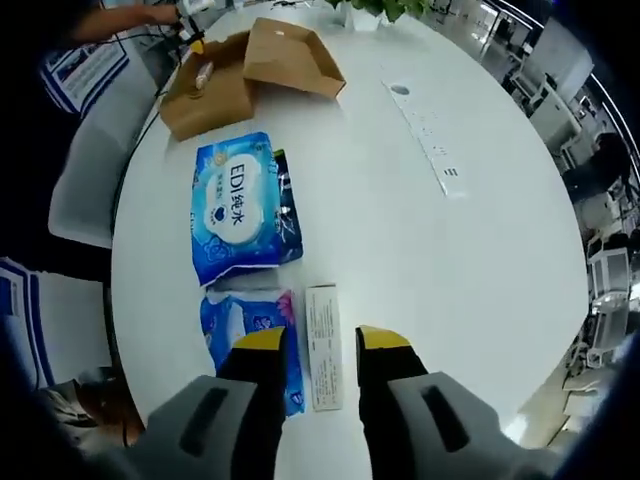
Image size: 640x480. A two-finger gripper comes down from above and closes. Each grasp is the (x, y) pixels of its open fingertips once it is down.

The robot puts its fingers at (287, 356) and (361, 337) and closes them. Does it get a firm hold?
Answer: Yes

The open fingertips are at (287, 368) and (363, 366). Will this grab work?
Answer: Yes

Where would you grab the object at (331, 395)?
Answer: [[299, 348], [350, 345]]

